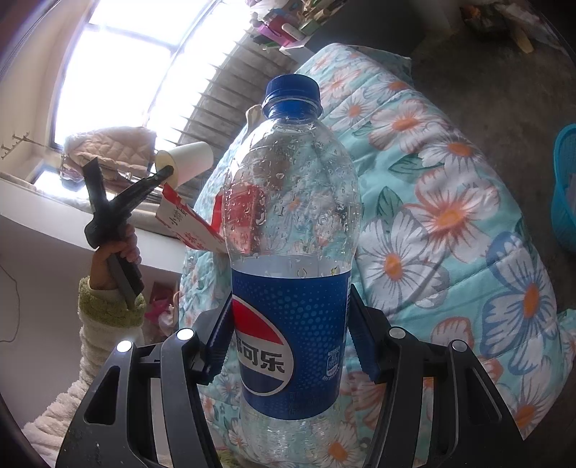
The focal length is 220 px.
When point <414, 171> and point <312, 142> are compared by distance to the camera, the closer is point <312, 142>.
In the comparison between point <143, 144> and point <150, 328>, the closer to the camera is point <150, 328>.
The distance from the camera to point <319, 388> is 0.08 m.
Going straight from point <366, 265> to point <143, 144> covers 2.11 m.
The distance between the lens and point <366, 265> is 0.16 m.
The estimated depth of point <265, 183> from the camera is 0.08 m.
